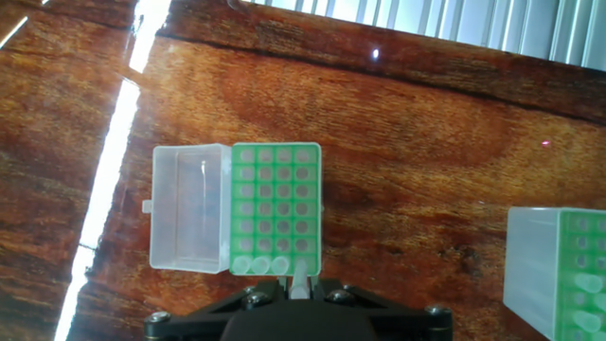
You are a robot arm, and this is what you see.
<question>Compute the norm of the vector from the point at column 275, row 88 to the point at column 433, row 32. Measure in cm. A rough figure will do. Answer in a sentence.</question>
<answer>Measured point to point, the point at column 275, row 88 and the point at column 433, row 32 are 21 cm apart.</answer>
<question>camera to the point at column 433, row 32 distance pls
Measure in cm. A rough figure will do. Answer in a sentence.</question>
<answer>The distance from the camera to the point at column 433, row 32 comes out to 54 cm.</answer>
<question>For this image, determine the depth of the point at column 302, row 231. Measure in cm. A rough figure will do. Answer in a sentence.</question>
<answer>The point at column 302, row 231 appears at a camera distance of 40 cm.</answer>
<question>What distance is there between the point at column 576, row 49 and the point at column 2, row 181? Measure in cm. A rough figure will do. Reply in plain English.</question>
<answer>Straight-line distance, the point at column 576, row 49 to the point at column 2, row 181: 75 cm.</answer>
